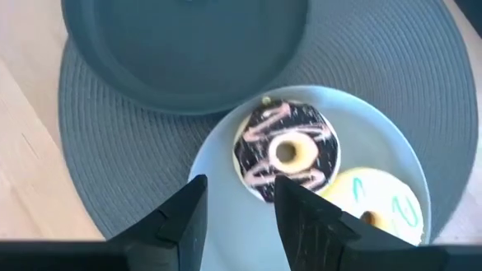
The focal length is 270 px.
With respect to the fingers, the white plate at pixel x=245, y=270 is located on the right.
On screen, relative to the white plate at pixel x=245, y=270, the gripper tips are higher.
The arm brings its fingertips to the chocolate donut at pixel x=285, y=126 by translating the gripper 4.1cm to the right, 0.1cm up and 9.8cm forward.
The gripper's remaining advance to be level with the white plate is 7.3cm.
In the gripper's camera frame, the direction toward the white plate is down.
